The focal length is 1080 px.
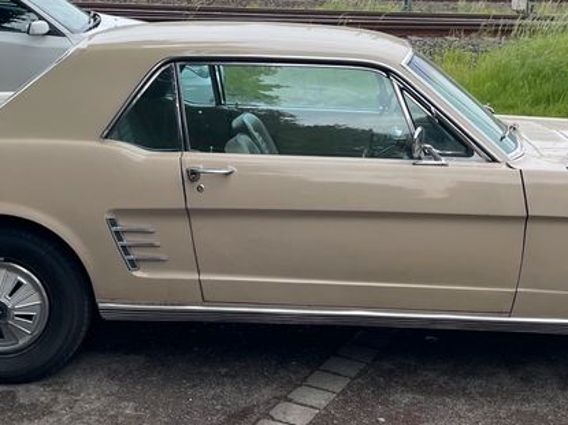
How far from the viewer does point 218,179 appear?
449cm

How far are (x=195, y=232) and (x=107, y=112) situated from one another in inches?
25.0

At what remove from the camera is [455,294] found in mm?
4541

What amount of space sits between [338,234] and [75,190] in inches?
43.5

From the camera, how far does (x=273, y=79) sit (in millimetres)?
4631

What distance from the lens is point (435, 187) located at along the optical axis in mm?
4434

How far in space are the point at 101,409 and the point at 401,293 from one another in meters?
1.33

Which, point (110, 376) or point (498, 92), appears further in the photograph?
point (498, 92)

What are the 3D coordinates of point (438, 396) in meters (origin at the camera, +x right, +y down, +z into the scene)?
(0.67, 0.80, 4.73)

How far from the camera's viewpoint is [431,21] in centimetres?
1852

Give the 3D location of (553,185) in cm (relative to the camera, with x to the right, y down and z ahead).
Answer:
(111, -11, 444)

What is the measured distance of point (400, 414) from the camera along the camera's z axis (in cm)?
454

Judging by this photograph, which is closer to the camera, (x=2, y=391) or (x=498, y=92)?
(x=2, y=391)

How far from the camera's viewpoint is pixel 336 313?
4.57 m

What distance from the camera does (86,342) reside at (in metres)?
5.23

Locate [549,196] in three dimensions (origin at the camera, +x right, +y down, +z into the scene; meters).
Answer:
(1.09, -0.07, 4.43)

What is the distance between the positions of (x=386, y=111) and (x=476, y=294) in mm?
854

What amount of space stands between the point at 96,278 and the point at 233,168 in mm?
744

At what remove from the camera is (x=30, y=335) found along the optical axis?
4657 mm

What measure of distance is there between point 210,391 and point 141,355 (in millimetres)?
526
